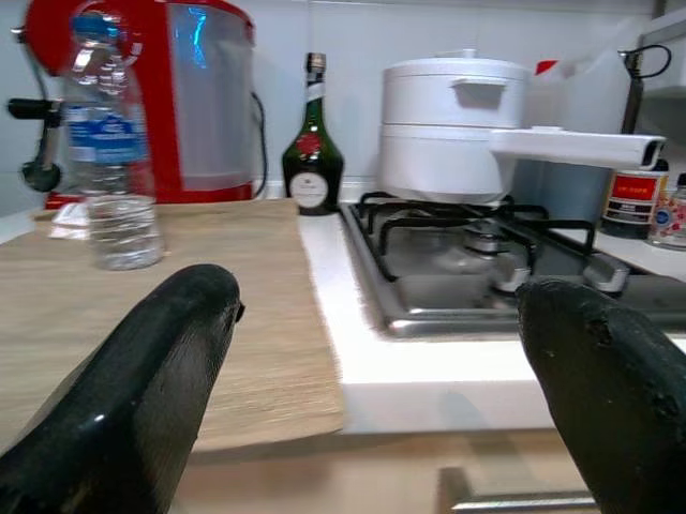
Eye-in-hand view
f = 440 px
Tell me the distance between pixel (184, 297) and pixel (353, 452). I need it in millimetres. Close to 222 mm.
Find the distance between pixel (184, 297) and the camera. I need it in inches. About 3.0 in from the camera.
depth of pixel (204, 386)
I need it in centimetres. 8.3 cm.
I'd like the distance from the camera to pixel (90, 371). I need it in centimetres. 6.0 cm from the camera.
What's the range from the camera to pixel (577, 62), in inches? The camera is 24.9 in from pixel (577, 62).
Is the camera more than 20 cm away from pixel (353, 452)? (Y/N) Y
